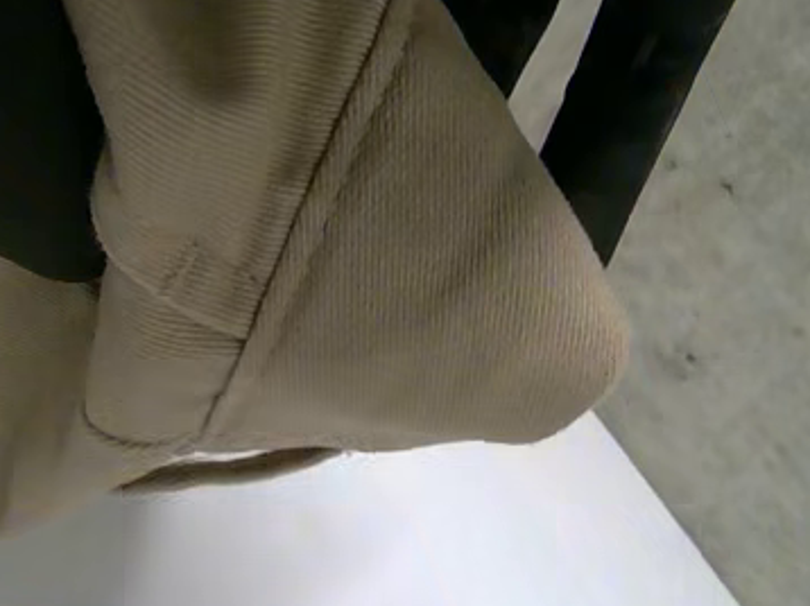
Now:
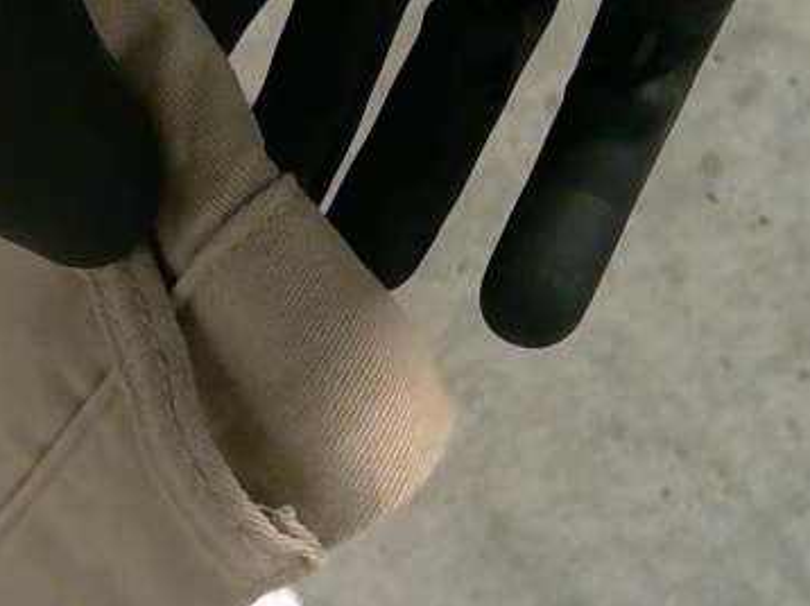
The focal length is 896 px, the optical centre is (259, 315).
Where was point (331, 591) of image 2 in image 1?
[712, 507]
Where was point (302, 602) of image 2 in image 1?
[678, 520]
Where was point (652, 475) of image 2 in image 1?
out of view
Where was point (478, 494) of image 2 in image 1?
out of view
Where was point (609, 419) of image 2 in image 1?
out of view
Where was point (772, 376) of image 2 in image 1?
out of view
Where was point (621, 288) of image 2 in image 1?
out of view
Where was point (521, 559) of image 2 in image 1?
out of view
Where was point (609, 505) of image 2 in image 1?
out of view
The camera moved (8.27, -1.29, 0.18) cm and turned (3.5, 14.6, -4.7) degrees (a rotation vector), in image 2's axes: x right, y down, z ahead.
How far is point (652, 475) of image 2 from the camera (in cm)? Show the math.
Match in image 1: out of view, so can't triangulate
Estimated depth ~ 56.3 cm
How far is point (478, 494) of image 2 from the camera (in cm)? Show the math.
Match in image 1: out of view, so can't triangulate
Estimated depth ~ 60.9 cm
